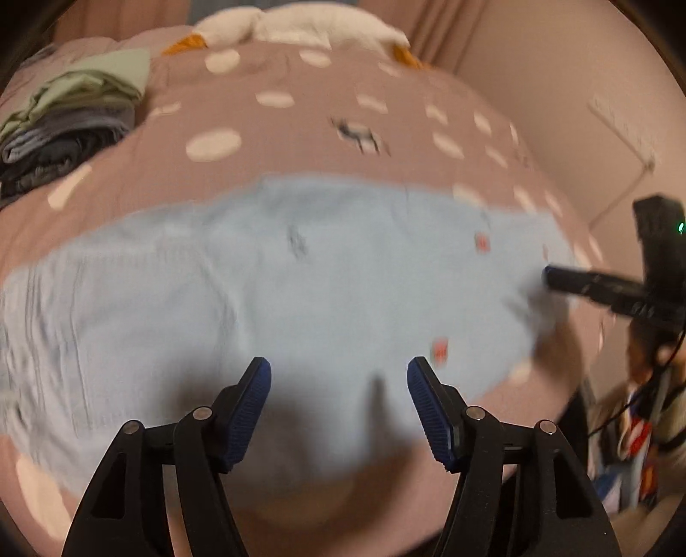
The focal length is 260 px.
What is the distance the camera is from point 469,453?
6.0 cm

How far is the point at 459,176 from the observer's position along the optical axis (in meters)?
0.337

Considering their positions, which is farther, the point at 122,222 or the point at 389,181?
the point at 389,181

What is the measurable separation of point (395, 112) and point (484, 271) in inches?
15.53

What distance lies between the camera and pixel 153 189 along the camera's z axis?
183 mm

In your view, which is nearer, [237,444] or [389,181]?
[237,444]

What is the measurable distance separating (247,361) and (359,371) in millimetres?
62

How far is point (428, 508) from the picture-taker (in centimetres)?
11.1

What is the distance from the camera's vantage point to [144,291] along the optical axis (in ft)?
0.432

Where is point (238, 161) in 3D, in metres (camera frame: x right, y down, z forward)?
(-0.105, -0.133, 0.230)

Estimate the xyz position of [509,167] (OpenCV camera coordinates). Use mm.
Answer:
(376, -283, 459)

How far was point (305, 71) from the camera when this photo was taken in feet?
1.252

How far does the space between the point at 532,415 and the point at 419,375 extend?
155mm

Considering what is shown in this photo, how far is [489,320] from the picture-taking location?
19.6 cm

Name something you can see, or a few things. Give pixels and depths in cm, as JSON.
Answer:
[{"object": "pants", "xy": [274, 300], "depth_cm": 15.4}, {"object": "bed", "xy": [299, 128], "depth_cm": 29.7}]

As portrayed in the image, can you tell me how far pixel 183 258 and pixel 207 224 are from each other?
0.032m

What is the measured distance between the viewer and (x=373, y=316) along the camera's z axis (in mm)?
168

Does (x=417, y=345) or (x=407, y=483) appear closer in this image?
(x=407, y=483)
